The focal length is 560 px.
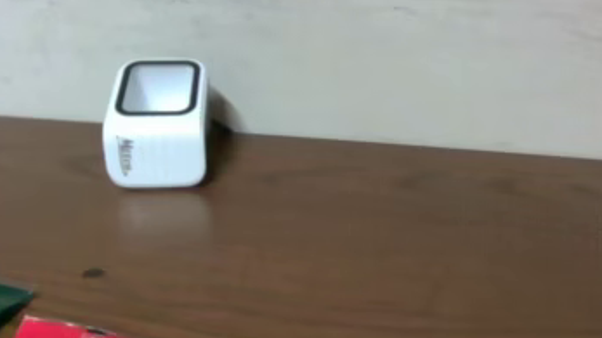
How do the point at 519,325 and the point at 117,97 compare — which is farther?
the point at 117,97

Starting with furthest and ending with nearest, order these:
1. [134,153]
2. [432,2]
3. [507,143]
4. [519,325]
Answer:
1. [507,143]
2. [432,2]
3. [134,153]
4. [519,325]

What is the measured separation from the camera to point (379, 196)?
1.658ft

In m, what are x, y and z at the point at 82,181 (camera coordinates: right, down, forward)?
(-0.203, 0.012, 0.537)

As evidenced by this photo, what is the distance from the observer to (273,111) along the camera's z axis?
2.049 ft

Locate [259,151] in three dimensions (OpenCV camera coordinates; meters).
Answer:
(-0.042, -0.017, 0.593)

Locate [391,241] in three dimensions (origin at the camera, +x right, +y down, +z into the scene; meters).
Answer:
(0.071, 0.058, 0.437)

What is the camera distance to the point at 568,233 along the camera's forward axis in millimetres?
447

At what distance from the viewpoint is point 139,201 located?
19.64 inches

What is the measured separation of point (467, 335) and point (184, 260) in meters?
0.209

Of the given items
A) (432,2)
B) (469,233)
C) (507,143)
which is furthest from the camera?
(507,143)

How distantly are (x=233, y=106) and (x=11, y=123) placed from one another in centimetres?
25.9

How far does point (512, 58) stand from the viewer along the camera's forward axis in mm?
552

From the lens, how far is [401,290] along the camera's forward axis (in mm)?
382

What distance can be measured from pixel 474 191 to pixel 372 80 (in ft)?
0.529

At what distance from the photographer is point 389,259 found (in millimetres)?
417

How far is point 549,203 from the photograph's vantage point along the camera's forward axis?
1.605 ft

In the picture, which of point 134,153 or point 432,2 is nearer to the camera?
point 134,153

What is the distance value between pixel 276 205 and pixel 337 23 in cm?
20.1

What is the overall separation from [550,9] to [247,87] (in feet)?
1.022

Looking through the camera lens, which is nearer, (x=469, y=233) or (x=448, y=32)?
(x=469, y=233)

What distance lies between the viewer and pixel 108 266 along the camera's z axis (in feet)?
1.354

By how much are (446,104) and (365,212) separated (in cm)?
17.6
